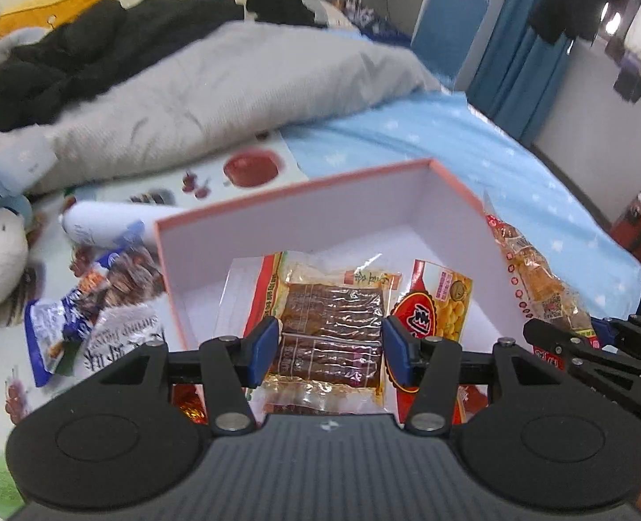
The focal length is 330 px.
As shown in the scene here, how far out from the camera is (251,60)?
1.840 ft

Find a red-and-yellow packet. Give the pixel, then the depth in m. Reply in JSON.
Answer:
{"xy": [438, 305], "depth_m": 0.168}

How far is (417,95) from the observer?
2.465 ft

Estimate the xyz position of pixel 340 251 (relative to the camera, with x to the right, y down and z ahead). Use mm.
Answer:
(26, -12, 425)

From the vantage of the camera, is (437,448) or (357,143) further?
(357,143)

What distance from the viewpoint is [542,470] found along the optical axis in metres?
0.040

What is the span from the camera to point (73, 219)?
1.087 feet

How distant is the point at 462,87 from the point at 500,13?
672mm

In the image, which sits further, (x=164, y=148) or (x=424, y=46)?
(x=424, y=46)

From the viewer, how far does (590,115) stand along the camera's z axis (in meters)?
1.414

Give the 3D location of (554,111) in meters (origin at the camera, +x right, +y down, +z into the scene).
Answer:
(1.580, -0.991, 1.646)

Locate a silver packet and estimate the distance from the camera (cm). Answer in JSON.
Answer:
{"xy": [124, 340], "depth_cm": 25.4}

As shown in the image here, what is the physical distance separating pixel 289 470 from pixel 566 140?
2.452m

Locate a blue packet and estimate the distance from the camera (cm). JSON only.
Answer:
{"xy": [53, 336], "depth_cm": 25.0}

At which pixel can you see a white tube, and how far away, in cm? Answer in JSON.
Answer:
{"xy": [106, 225], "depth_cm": 33.7}

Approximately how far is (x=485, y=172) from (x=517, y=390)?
645 millimetres

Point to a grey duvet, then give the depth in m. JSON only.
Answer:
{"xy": [226, 83], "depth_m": 0.504}

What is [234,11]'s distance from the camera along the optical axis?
63.7 centimetres

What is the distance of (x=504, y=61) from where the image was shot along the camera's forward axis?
67.35 inches

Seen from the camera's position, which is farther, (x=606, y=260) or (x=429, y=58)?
(x=429, y=58)

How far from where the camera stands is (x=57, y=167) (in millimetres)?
370

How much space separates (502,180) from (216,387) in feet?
2.249
